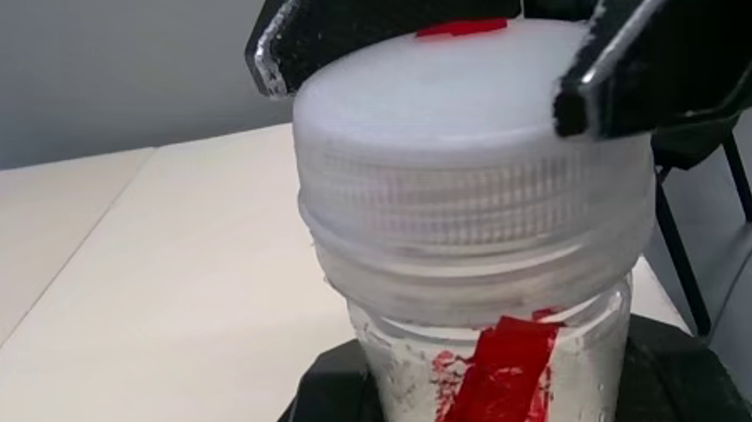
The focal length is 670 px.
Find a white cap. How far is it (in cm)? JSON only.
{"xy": [451, 209], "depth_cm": 5.8}
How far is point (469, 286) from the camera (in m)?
0.061
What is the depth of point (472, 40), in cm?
7.1
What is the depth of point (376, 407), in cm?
7.8
